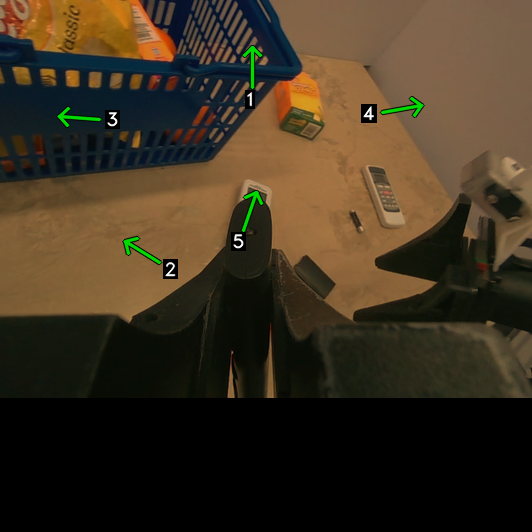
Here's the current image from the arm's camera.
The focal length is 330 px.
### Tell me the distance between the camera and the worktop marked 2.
roughly 38.1 cm

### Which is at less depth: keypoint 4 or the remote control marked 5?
the remote control marked 5

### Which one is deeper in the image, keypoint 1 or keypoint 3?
keypoint 1

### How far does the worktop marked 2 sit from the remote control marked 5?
roughly 19.1 cm

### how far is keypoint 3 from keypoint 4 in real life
roughly 81.4 cm

